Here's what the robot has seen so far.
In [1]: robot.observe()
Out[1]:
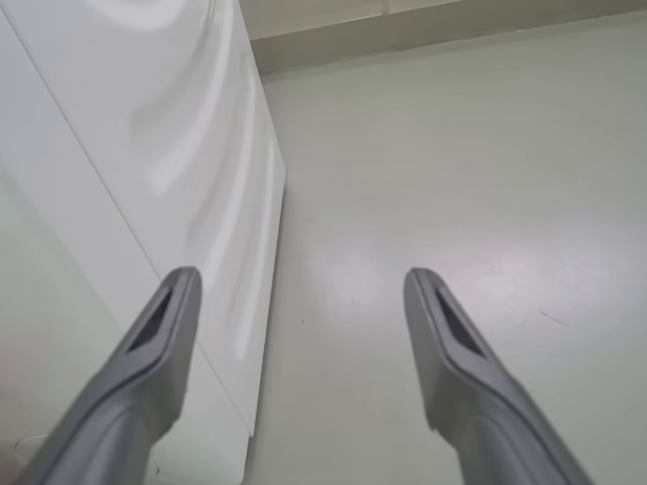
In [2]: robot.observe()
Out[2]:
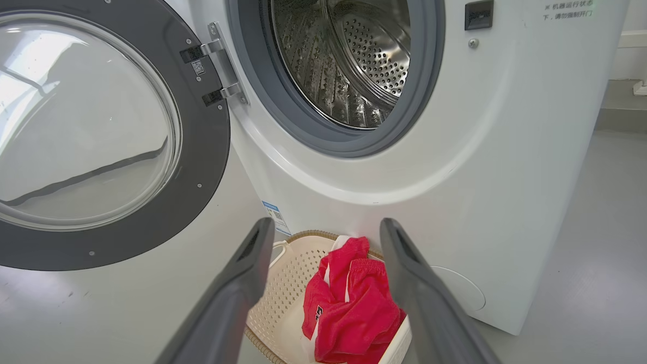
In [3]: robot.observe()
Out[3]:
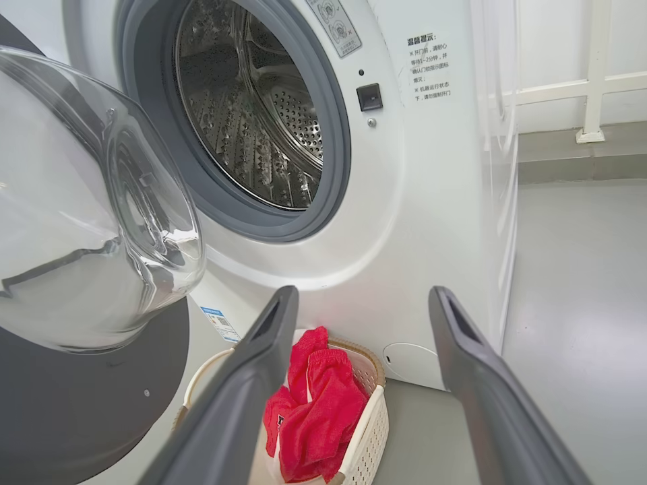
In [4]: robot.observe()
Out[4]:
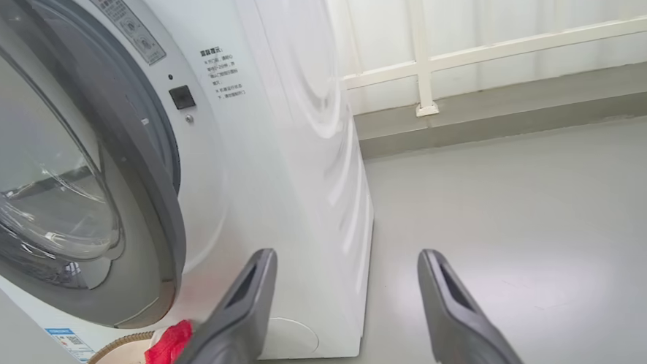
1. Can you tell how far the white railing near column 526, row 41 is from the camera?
around 111.8 cm
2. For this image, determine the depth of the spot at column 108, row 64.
around 38.5 cm
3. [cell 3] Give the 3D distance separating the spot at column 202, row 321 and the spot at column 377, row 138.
around 79.6 cm
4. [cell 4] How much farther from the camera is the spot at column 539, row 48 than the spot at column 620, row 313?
around 59.6 cm
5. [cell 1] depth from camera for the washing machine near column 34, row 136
around 20.7 cm
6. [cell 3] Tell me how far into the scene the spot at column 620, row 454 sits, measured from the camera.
around 37.6 cm
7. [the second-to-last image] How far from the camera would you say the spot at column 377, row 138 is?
around 33.1 cm
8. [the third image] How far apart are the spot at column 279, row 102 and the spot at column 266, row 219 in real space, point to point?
around 32.8 cm
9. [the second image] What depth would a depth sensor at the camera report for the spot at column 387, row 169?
around 40.3 cm
